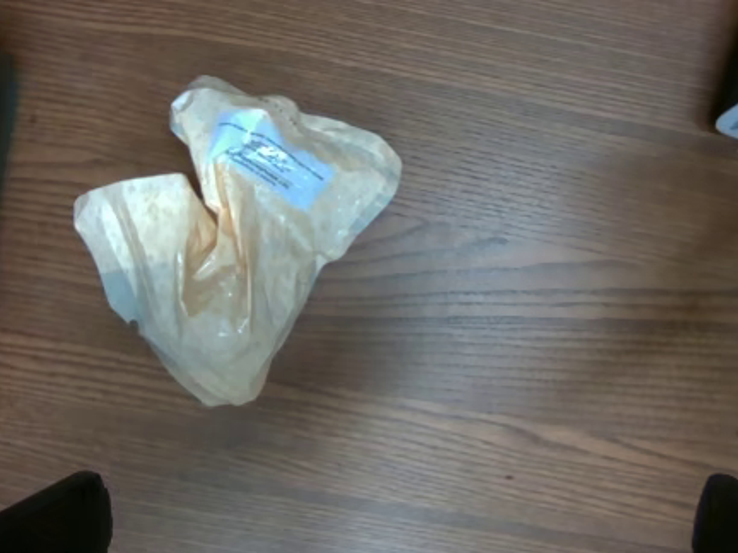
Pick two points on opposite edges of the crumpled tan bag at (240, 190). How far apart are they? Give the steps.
Actual size ≈ 16.0 cm
Edges: (142, 334), (297, 107)
Apparent size = sqrt((297 - 142)^2 + (334 - 107)^2) = 275 px
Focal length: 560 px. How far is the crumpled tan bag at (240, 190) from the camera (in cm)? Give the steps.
Depth = focal length * actual size / apparent size = 560 * 16.0 / 275 = 32.6 cm
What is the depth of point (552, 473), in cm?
38.7
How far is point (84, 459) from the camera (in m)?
0.37
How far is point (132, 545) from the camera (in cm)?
37.6
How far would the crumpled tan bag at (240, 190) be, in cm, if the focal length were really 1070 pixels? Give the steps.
Depth = focal length * actual size / apparent size = 1070 * 16.0 / 275 = 62.3 cm
